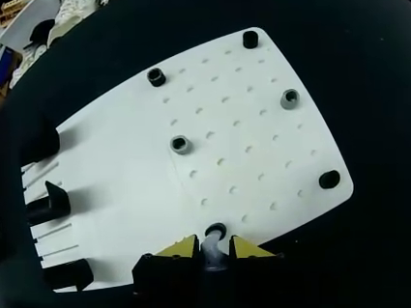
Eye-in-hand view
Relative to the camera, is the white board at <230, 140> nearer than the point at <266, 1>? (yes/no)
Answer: Yes.
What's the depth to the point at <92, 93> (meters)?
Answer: Around 0.177 meters.
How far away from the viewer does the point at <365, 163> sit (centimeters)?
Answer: Around 12.1 centimeters.
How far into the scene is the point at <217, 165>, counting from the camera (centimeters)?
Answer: Around 13.4 centimeters.
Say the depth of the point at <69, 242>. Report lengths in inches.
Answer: Around 5.6 inches.
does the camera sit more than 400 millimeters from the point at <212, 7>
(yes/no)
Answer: No.
